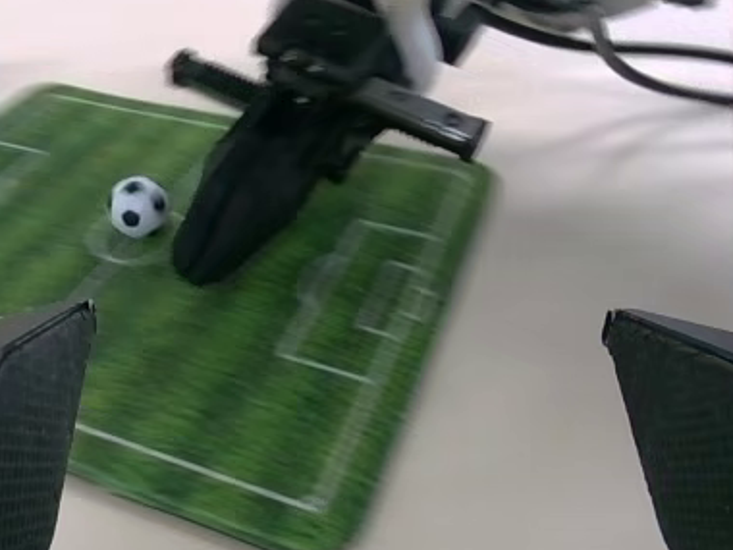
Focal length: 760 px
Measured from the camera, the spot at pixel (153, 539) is 17.8cm away.
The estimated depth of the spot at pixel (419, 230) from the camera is 28.3cm.
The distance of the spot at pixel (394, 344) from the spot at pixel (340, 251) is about 5.1cm.
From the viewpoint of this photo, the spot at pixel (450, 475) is 19.7cm away.
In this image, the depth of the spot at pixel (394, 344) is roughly 23.4cm.
